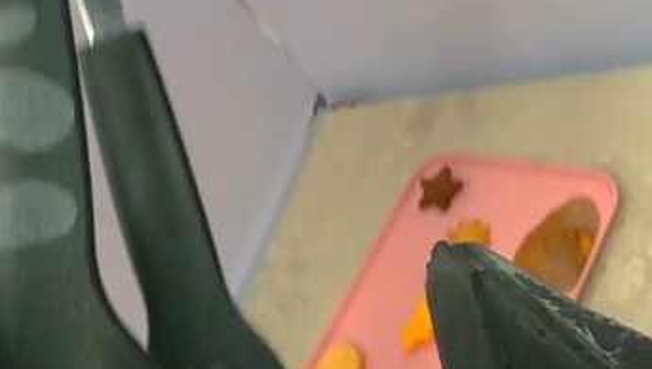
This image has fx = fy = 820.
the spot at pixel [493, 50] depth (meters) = 0.89
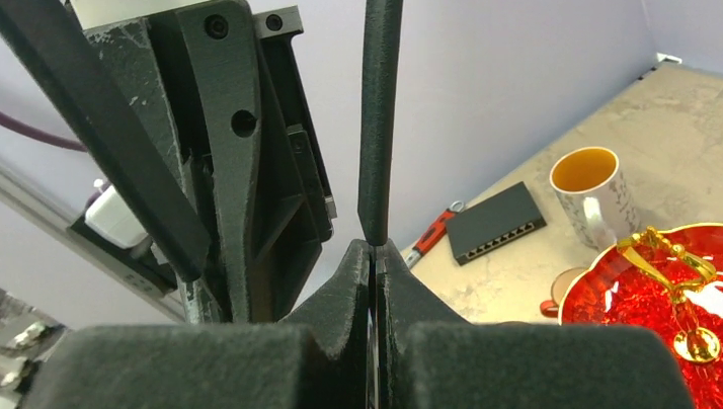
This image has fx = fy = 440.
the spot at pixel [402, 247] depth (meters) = 0.89
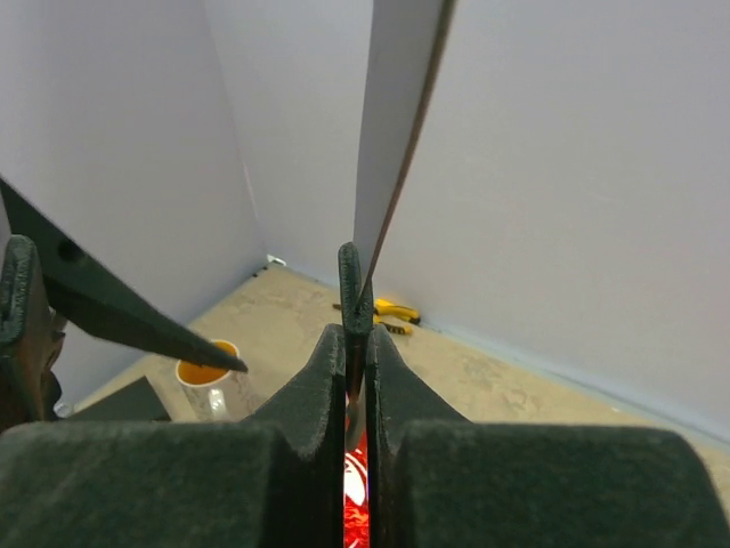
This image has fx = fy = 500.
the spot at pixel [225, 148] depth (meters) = 0.93
